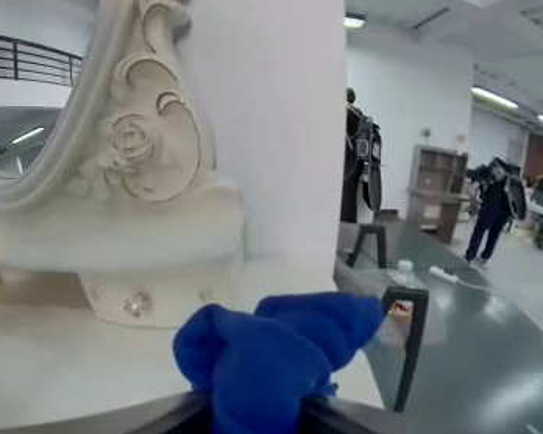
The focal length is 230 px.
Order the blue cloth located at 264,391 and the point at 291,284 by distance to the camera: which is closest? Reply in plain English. Of the blue cloth located at 264,391 and the point at 291,284, nearest the camera position is the blue cloth located at 264,391.
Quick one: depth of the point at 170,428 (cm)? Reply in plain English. The range from the camera to the point at 170,428 is 5.0 centimetres.
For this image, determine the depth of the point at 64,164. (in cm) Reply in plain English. The z-distance from the camera to the point at 64,164 is 26.7 centimetres.
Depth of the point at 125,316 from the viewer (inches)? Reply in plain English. The z-distance from the camera to the point at 125,316 is 8.1 inches.
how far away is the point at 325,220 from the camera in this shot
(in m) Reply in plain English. From the lens, the point at 325,220 is about 0.359 metres away.
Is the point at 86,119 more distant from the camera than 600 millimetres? No.
